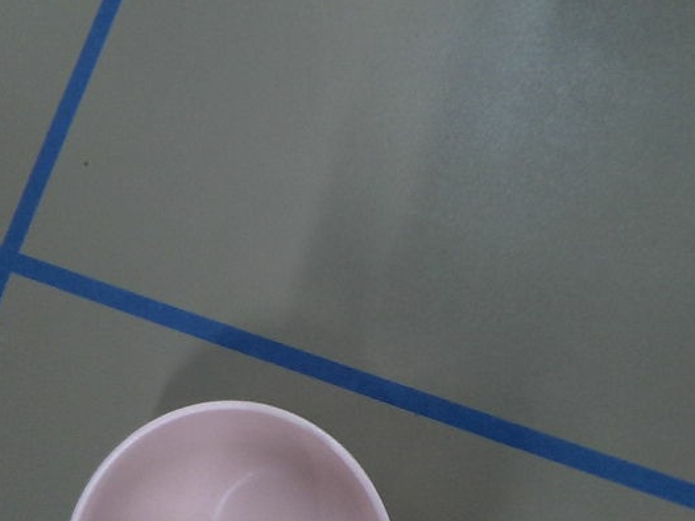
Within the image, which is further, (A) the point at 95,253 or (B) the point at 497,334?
(A) the point at 95,253

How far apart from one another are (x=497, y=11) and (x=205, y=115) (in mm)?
151

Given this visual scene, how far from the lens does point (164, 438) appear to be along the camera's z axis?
9.27 inches

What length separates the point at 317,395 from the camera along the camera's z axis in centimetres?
27.7

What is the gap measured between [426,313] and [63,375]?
0.174 meters

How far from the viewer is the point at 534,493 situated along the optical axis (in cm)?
25.7

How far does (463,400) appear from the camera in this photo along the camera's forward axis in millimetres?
267

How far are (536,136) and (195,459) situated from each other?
0.207 m

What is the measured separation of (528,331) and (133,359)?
18.3cm

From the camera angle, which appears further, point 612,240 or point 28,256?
point 28,256

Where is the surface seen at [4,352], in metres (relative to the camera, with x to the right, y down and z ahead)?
(-0.165, 0.045, 0.300)

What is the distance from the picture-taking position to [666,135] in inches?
10.66

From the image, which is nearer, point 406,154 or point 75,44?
point 406,154

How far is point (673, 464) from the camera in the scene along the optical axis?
25.1 centimetres

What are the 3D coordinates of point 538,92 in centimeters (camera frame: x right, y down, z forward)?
(9.0, -7.8, 28.2)

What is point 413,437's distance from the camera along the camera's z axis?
0.268m

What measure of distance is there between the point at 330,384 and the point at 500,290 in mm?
88

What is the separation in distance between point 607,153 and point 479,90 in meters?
0.066

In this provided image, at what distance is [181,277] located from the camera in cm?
29.3

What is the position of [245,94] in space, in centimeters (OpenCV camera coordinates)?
(-5.0, -8.1, 30.2)

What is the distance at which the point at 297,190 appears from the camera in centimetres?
29.1
